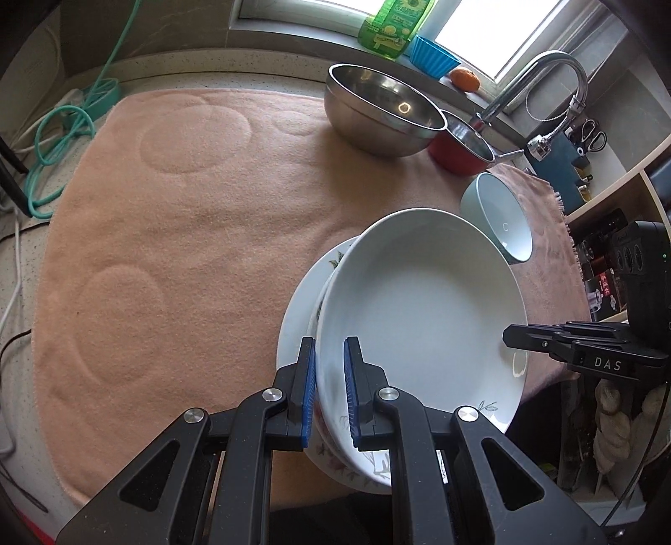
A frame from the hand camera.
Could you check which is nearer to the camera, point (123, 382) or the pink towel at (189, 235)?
Point (123, 382), I think.
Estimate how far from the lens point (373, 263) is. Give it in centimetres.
Around 15.0 cm.
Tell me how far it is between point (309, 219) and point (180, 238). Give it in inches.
Somewhere around 4.2 in.
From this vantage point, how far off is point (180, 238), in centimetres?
Somewhere near 17.0 cm.
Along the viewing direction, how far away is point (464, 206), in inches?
About 9.6 in.
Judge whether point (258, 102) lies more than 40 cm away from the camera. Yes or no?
no
